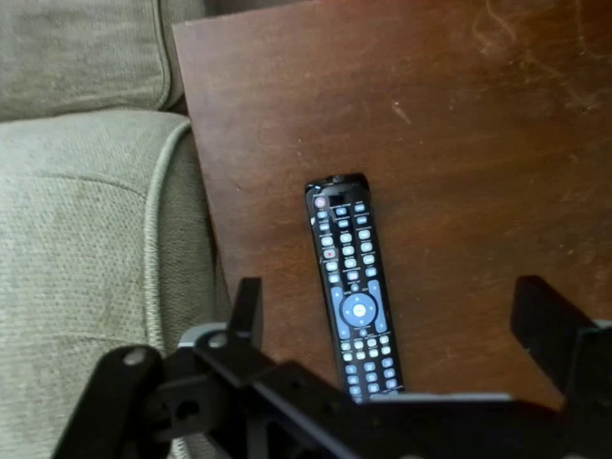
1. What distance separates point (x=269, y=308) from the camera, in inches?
~15.2 in.
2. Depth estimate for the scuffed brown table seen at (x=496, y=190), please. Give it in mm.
~399 mm.
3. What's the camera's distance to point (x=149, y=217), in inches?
~11.5 in.
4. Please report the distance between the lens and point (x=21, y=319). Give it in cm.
~24.7 cm.
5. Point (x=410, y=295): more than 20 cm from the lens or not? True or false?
True.
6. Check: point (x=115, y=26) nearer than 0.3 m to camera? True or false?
False.
